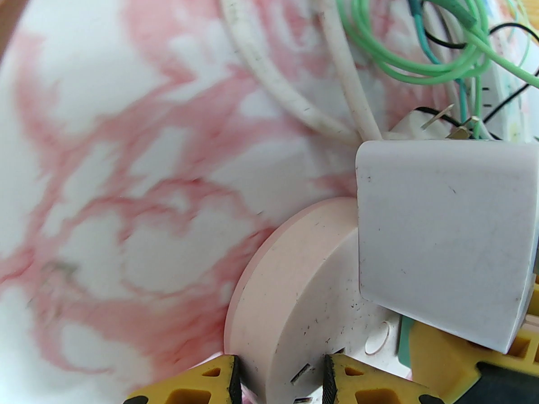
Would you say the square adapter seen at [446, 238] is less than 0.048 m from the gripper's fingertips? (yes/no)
no
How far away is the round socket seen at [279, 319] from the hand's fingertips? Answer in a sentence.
The separation between the fingertips and the round socket seen at [279, 319] measures 2.1 cm.
